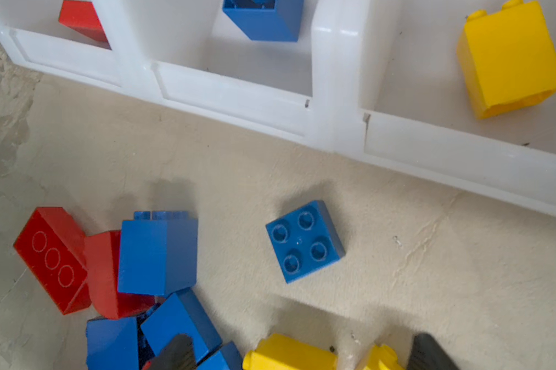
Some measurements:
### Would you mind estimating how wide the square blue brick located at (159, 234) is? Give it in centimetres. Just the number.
4.4

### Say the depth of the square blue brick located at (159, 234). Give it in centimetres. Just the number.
21.5

